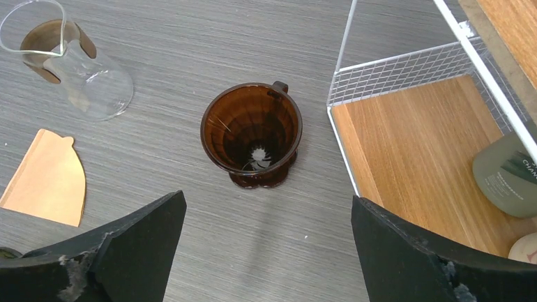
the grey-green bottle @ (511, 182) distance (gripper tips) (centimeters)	27.9
